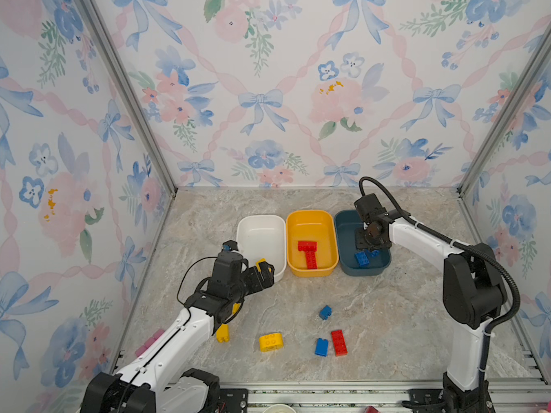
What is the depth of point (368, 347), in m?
0.85
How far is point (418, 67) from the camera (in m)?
0.90
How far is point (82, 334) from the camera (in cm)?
75.0
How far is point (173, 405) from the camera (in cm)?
53.3
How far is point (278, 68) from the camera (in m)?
0.91
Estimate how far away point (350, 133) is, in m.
1.07
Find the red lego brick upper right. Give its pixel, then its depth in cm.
(303, 246), 102.2 cm
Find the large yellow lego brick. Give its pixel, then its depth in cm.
(273, 341), 82.1 cm
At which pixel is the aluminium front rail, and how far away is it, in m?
(325, 409), 0.756 m
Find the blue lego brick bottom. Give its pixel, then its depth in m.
(321, 349), 0.836 m
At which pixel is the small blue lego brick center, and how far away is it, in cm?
(326, 311), 89.0 cm
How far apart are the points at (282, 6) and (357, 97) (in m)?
0.33
